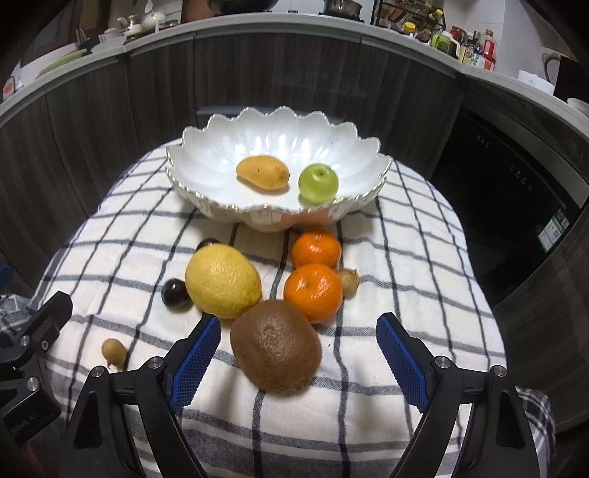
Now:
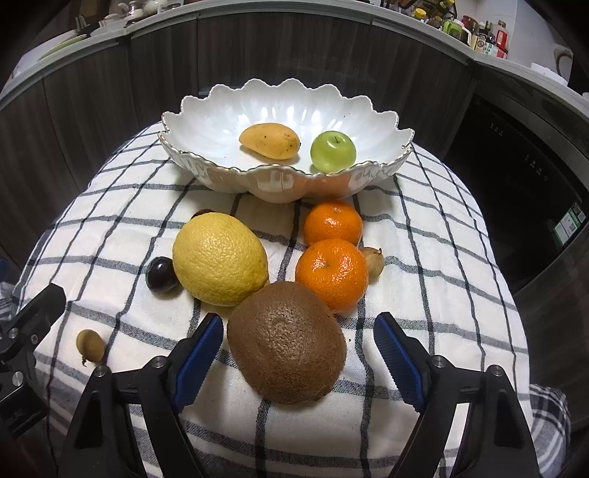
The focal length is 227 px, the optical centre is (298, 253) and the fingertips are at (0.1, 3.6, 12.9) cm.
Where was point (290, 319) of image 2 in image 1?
[276, 327]
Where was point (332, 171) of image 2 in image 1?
[314, 204]
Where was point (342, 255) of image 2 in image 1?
[319, 277]
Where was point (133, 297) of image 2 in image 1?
[150, 311]
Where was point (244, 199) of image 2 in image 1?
[241, 227]
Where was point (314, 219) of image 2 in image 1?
[300, 246]
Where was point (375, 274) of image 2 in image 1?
[351, 291]
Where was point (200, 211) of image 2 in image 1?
[205, 241]
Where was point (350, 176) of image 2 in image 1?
[328, 211]
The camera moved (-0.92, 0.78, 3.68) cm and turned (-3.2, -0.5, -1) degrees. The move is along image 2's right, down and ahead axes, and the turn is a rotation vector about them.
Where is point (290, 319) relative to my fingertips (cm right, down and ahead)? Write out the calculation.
Match in image 1: (276, 327)
Lens distortion: small
With the camera's turn undone = (276, 327) rotated by (3.2, 0.5, 1) degrees = (277, 313)
Shift in x = 277 - 290 = -13 px
Pixels from centre = 277 - 298 = -21 px
Depth = (focal length · move right - pixels from centre · move ahead) / shift = (227 · (-0.92) - (-21) · 3.68) / (-13) = (-208.84 - (-77.28)) / (-13) = -131.56 / (-13) = 10.1 cm
Right of the camera = (x - centre x) · depth / focal length = (290 - 298) · 10.1 / 227 = -0.4 cm
Down from the camera = (y - centre y) · depth / focal length = (319 - 253) · 10.1 / 227 = 2.9 cm
Offset = (right, down, depth) - fingertips = (-0.4, 2.9, 10.1) - (0.1, 3.6, 12.9) = (-0.5, -0.7, -2.8) cm
If I closed now, would that point be between the fingertips? maybe
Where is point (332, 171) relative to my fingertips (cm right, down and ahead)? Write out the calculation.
Match in image 1: (314, 204)
Lens distortion: too large to triangulate
Depth ≈ 21.4 cm
Right of the camera ≈ 3.4 cm
Down from the camera ≈ -8.2 cm
Offset = (right, down, depth) - fingertips = (3.4, -8.2, 21.4) - (0.1, 3.6, 12.9) = (3.3, -11.8, 8.5) cm
If I closed now, would that point be between the fingertips? no
